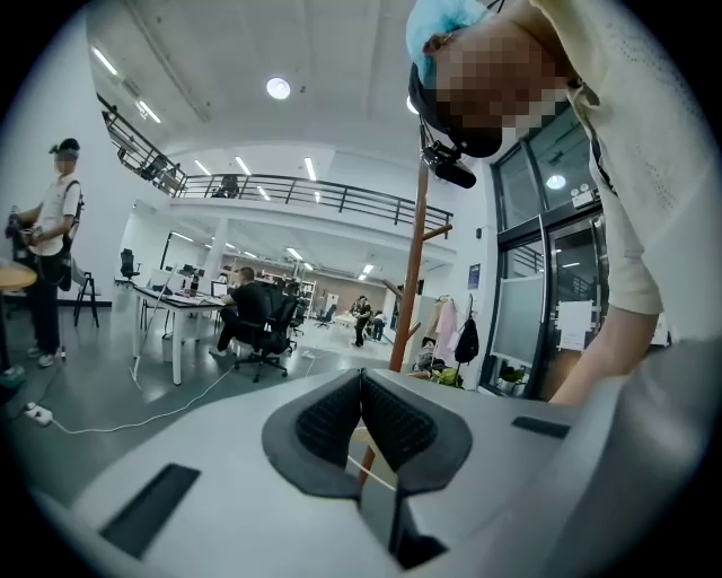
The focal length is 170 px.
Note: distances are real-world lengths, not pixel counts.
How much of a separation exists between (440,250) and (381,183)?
7.356 ft

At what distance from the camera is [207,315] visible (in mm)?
3350

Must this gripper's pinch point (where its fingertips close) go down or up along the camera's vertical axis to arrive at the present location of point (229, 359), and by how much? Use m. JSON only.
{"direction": "down", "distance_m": 0.936}

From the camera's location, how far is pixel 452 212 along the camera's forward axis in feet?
12.791

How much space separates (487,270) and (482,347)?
52.14 inches

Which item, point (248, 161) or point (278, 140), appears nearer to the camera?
point (278, 140)

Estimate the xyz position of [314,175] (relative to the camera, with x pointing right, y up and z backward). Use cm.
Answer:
(-167.6, 411.5, -554.4)

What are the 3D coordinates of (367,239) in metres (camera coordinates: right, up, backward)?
(0.158, 1.000, -3.538)

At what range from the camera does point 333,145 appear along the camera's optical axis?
3.754 metres

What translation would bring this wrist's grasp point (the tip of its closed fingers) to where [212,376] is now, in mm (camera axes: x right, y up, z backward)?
(-1613, -925, -1287)

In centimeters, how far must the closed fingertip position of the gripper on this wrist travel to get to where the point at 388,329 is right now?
692.6

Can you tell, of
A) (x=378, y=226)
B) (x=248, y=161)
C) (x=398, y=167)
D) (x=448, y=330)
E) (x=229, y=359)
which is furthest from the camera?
(x=248, y=161)

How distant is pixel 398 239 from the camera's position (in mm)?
3589

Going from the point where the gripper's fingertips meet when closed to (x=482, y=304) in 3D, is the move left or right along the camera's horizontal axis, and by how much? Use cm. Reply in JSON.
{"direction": "right", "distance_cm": 206.7}

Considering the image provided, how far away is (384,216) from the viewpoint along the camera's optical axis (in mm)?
3844

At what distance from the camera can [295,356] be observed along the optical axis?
2.693 metres

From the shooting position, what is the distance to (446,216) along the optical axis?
396.5cm

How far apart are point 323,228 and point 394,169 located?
8.643 feet

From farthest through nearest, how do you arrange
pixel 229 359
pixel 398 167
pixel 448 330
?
pixel 398 167 → pixel 448 330 → pixel 229 359

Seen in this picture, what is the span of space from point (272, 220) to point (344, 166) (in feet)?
7.874

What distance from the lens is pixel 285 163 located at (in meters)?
5.057

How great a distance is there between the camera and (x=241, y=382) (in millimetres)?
1512

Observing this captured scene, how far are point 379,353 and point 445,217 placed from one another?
390.6cm

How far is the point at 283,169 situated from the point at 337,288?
16.852 feet

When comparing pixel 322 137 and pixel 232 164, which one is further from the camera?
pixel 232 164

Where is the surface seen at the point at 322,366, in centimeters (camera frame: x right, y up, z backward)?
(-60.4, -127.5, -256.8)

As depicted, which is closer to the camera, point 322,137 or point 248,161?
point 322,137
